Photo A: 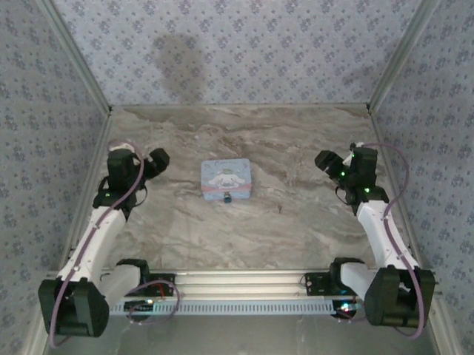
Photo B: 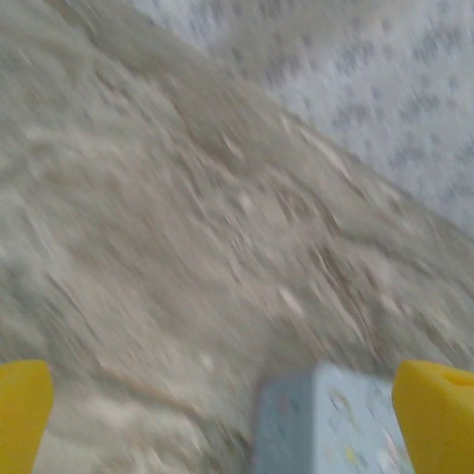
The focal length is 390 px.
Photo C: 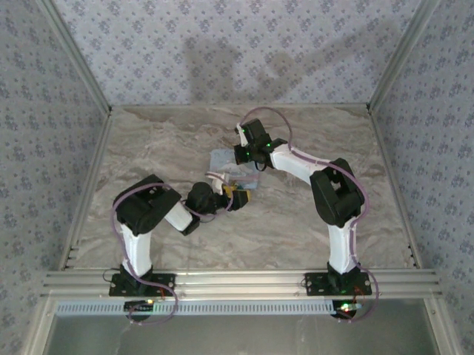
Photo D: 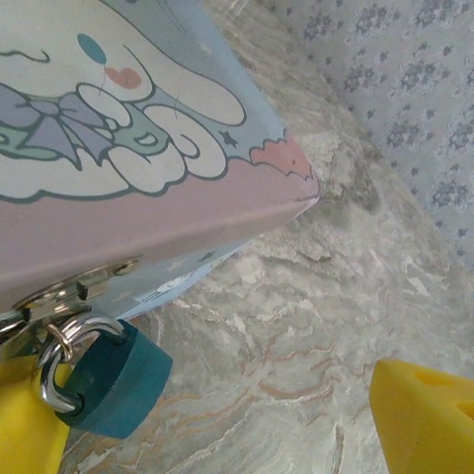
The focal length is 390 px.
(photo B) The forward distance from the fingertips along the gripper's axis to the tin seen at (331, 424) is 0.107 meters.
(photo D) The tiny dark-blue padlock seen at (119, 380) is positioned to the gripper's left.
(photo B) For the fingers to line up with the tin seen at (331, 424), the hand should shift 0.077 meters right.
